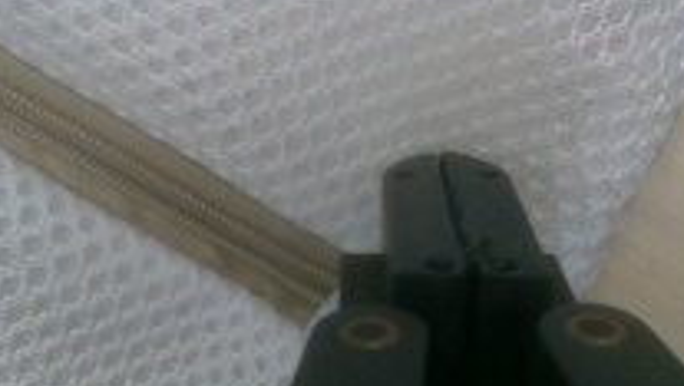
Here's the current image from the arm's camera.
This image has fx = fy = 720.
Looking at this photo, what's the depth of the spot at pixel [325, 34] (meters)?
0.111 m.
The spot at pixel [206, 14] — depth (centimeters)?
11.0 cm.
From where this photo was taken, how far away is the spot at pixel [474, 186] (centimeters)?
8.7 cm.
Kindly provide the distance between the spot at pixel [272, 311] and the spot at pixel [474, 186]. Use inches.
1.6 in.
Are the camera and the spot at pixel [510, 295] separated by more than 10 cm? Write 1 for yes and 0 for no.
0
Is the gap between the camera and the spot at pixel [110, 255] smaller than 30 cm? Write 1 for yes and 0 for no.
1
